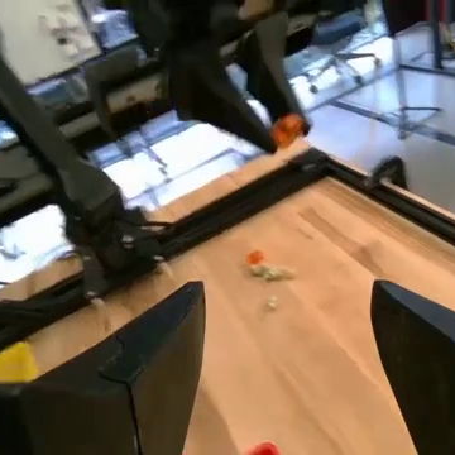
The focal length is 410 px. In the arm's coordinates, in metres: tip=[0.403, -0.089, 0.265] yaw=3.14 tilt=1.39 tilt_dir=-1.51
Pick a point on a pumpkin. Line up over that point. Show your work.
Pumpkin: at (286, 128)
Going straight down, the gripper lands: below the picture
Gap right in the picture ≈ 0.006 m
Gap up in the picture ≈ 0.170 m
Picture right, in the arm's axes = (cos(yaw), sin(yaw)) = (cos(3.14), sin(3.14)) = (-1.000, 0.002)
Picture up, in the arm's axes = (-sin(yaw), cos(yaw)) = (-0.002, -1.000)
Move = gap right × picture right + gap up × picture up = 0.006 × (-1.000, 0.002) + 0.170 × (-0.002, -1.000) = (-0.006, -0.170) m
New position = tip + move = (0.403, -0.089) + (-0.006, -0.170) = (0.397, -0.259) m
Length of the move = √((-0.006)² + (-0.170)²) = 0.170 m
Already lined up (within 0.02 m)? 0.170 ≥ 0.02, so no
